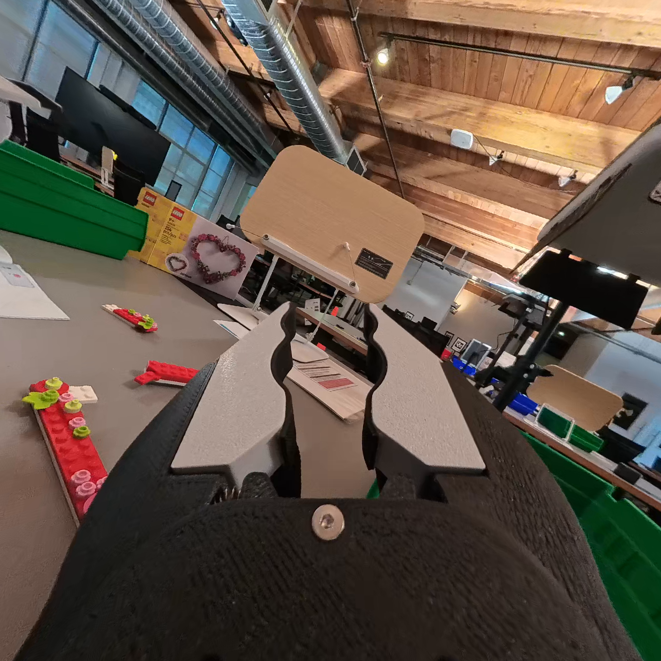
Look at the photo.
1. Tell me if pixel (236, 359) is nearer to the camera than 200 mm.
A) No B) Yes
B
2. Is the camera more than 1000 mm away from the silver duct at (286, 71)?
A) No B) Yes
B
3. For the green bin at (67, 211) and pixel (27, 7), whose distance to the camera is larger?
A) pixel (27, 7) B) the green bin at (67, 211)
A
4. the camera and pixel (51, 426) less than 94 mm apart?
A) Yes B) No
B
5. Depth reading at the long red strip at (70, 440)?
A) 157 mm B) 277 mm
A
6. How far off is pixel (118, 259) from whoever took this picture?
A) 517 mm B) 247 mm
A
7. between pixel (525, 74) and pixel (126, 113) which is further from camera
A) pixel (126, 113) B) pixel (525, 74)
A
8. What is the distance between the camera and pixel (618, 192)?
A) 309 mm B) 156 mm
A
